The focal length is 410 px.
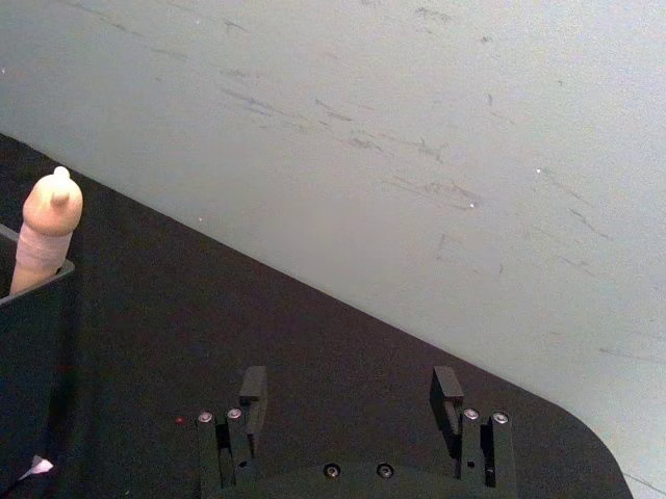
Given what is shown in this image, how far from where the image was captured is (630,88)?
1.035 ft

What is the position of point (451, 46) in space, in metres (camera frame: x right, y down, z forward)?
(0.100, -0.170, 0.340)

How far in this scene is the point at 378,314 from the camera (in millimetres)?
448

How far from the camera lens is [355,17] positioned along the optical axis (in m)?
0.353

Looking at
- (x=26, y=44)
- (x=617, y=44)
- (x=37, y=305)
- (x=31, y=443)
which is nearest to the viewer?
(x=37, y=305)

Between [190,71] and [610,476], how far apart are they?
1.806 ft

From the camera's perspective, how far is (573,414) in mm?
430

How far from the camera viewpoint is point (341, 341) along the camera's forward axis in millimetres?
390

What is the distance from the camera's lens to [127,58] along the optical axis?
0.425 m

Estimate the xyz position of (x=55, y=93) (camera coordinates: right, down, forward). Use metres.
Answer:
(-0.315, -0.180, 0.465)

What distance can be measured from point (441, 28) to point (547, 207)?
0.180 metres

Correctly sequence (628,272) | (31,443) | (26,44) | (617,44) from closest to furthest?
(31,443)
(617,44)
(628,272)
(26,44)

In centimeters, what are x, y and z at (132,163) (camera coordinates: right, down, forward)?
(-22.8, -9.9, 46.9)

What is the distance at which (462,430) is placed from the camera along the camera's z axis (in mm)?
134

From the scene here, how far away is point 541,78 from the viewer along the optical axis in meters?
0.329

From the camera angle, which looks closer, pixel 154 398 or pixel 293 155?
pixel 154 398

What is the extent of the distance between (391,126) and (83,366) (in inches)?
12.39

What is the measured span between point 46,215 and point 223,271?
0.925 feet

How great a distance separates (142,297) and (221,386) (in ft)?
0.366

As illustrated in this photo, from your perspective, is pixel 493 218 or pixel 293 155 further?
pixel 293 155

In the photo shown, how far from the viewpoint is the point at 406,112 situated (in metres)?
0.368

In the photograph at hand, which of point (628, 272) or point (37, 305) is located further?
point (628, 272)

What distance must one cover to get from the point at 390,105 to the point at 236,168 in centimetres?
17.3
